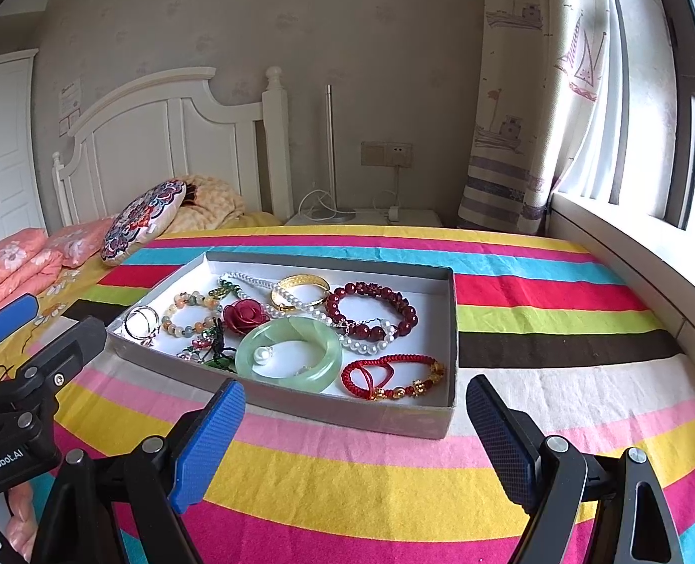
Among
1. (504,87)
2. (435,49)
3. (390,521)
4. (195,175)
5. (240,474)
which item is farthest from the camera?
(195,175)

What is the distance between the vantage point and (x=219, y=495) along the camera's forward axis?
0.431ft

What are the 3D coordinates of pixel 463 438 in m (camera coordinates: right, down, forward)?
(0.070, 0.094, 0.161)

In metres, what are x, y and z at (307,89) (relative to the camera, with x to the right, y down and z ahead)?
(-0.145, -0.686, 0.941)

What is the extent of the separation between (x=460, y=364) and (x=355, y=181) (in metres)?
0.966

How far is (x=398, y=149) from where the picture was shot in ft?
3.311

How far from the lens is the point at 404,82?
89.0cm

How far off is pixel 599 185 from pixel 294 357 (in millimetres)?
722

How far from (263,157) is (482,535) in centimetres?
118.2

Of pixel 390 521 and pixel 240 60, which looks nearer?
pixel 390 521

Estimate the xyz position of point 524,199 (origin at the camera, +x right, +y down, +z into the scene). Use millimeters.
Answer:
(359, -174, 541)

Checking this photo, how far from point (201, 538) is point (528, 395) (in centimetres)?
22.8

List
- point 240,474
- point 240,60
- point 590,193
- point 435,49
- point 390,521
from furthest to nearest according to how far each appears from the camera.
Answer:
1. point 240,60
2. point 435,49
3. point 590,193
4. point 240,474
5. point 390,521

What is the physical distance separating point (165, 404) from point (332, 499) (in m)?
0.143

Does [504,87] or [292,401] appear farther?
[504,87]

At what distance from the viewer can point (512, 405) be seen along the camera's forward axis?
177mm

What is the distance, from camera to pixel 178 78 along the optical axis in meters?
0.885

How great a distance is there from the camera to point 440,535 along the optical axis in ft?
0.358

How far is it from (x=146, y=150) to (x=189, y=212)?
1.706 feet

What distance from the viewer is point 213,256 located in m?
0.355

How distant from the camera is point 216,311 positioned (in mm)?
286

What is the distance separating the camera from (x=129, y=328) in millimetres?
238

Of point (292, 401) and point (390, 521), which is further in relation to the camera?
point (292, 401)
